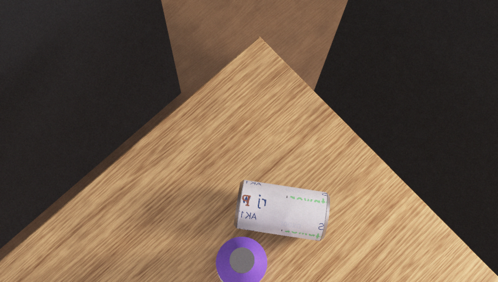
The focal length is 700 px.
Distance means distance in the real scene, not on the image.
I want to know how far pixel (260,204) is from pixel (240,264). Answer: Roughly 10.7 centimeters
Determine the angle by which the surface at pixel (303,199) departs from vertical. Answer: Roughly 65°
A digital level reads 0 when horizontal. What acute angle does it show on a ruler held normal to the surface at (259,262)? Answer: Roughly 37°
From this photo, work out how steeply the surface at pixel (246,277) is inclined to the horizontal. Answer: Roughly 53°
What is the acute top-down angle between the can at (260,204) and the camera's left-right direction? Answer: Roughly 8°
